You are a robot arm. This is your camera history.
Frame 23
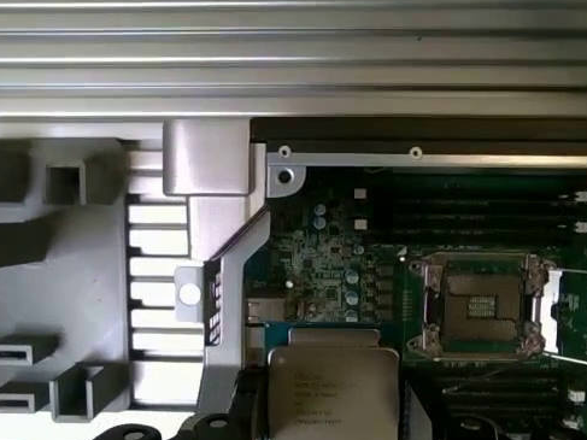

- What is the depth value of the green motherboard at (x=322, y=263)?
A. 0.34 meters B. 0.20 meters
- A
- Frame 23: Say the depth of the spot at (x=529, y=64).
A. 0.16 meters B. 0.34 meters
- B
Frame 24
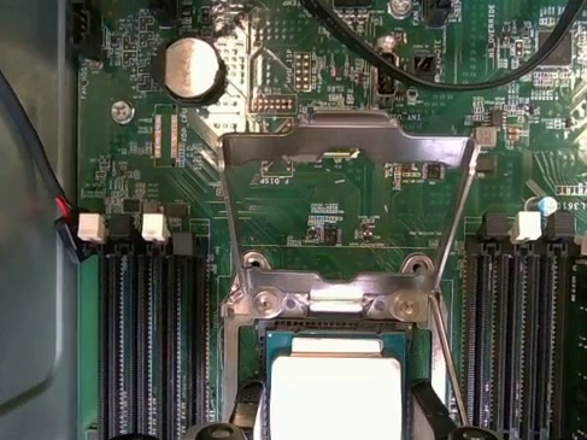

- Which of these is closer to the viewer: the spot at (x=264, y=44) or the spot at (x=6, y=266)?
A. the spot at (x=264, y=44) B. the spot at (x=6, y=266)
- B
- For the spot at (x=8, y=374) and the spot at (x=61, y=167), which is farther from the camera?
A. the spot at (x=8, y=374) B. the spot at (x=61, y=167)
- B
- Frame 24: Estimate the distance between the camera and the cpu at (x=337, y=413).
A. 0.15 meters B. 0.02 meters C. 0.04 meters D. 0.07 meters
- A
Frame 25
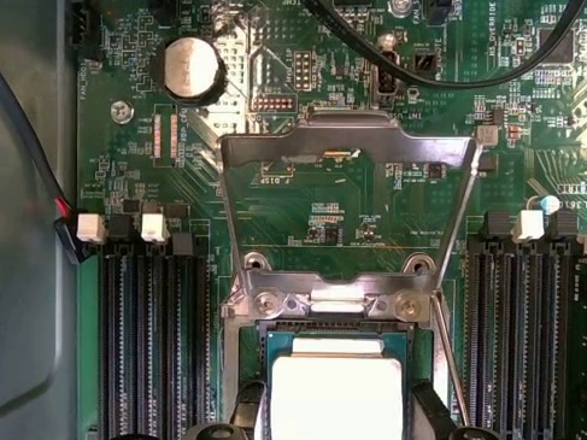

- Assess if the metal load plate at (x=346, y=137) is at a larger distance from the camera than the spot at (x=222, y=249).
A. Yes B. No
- B
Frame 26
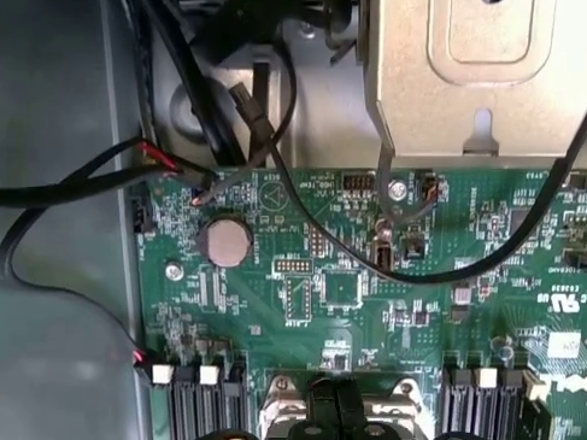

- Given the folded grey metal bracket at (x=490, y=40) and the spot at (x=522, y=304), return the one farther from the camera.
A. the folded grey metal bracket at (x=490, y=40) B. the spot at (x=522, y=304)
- B
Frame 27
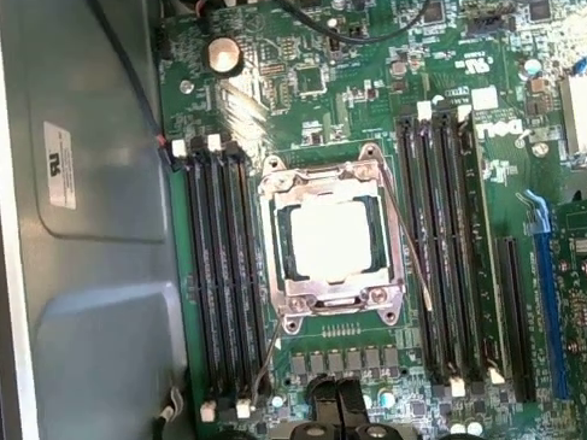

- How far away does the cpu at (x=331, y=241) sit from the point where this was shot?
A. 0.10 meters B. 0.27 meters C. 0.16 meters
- B
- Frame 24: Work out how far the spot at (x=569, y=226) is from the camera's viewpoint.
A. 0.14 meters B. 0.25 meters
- A
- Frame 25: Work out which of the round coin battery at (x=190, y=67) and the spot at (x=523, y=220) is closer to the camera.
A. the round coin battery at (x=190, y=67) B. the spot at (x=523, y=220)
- B
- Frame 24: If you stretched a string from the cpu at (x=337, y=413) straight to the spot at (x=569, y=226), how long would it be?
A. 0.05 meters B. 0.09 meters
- B
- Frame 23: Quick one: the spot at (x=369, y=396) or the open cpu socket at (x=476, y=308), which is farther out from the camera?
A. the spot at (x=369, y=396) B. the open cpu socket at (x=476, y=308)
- B
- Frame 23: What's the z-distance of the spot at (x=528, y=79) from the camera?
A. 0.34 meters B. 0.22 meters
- A
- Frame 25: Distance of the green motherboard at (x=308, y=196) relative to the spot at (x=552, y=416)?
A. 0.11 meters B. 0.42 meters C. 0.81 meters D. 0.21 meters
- A
